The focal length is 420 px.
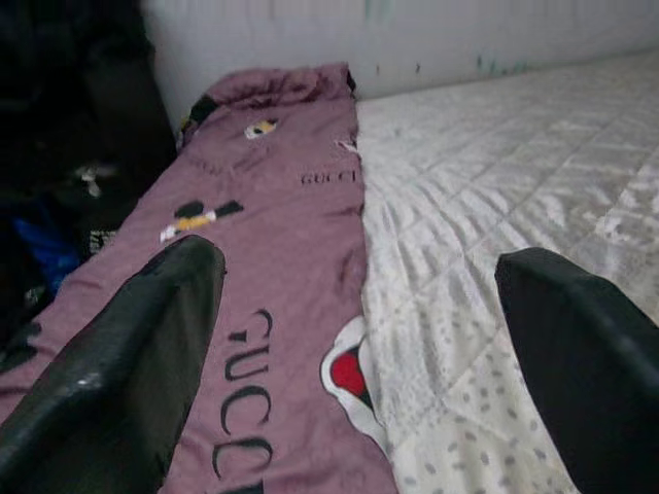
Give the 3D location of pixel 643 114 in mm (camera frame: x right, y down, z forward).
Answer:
(585, -240, 787)

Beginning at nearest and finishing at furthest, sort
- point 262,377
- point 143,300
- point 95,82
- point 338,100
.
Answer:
point 143,300
point 262,377
point 95,82
point 338,100

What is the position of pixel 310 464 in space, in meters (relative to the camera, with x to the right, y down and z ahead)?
(-0.013, 0.141, 0.266)

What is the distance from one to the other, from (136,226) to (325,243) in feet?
1.219

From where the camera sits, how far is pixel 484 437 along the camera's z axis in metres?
0.296

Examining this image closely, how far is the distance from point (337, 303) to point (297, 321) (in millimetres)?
43

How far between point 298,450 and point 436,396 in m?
0.120

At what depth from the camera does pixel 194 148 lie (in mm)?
995

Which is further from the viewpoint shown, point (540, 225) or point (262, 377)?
point (540, 225)

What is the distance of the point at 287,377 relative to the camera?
34.2cm

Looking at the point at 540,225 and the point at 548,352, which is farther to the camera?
the point at 540,225

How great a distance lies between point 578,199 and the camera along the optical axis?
1.837ft

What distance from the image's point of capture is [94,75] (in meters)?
0.940

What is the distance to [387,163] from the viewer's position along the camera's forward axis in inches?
31.39

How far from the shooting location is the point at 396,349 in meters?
0.383

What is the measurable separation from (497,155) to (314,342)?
20.99 inches

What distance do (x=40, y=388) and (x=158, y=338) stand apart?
0.015 metres

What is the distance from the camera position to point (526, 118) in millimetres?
879

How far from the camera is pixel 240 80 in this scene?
4.011 feet

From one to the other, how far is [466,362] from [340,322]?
0.115m

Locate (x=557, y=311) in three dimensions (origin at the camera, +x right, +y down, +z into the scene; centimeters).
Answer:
(4.2, 1.3, 7.7)

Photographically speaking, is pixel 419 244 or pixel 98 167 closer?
pixel 419 244

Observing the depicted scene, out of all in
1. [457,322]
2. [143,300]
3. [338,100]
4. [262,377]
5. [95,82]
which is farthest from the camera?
[338,100]
